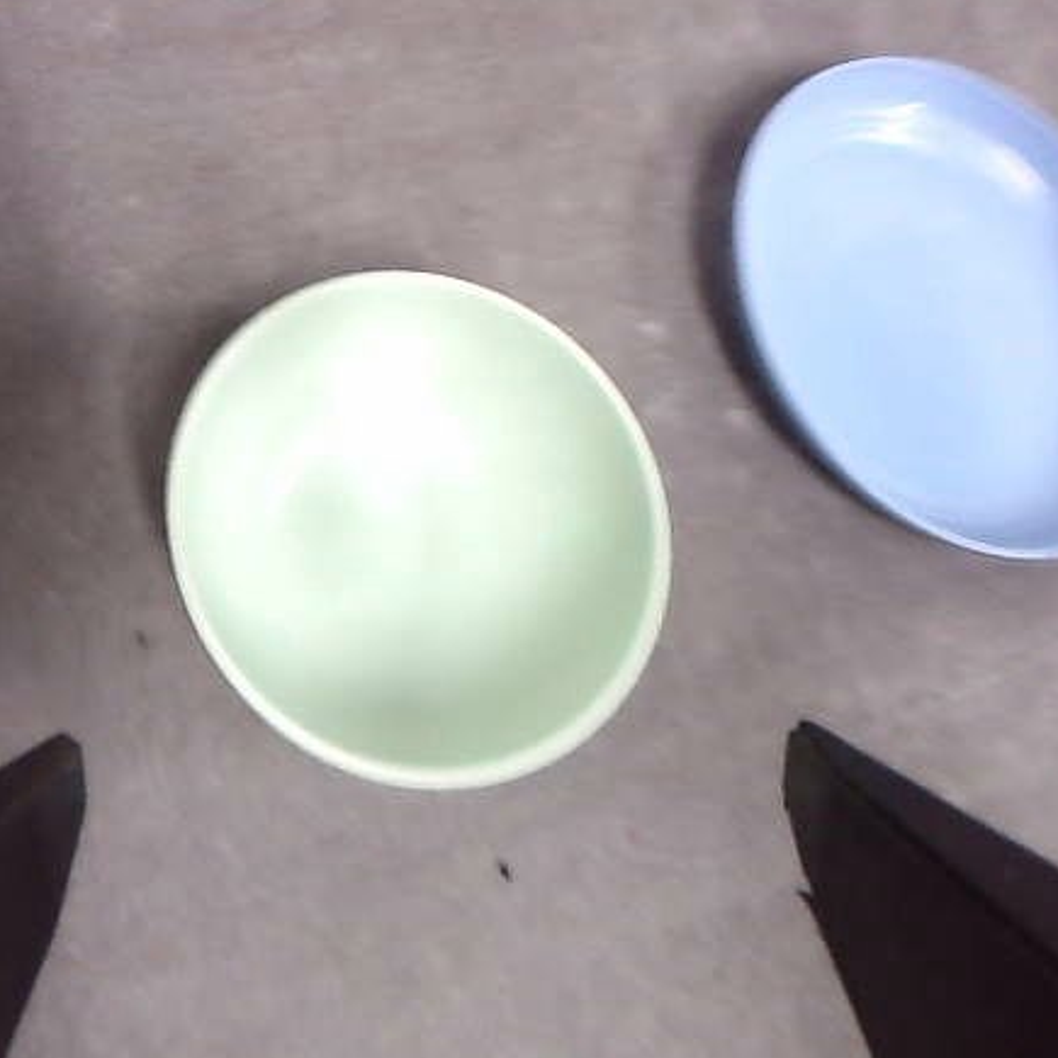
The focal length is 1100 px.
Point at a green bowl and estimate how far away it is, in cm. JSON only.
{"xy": [417, 516], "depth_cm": 34.1}
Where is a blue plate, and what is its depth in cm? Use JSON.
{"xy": [964, 329], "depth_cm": 43.3}
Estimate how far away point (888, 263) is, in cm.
43.0
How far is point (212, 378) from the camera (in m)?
0.280
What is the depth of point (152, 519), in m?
0.323
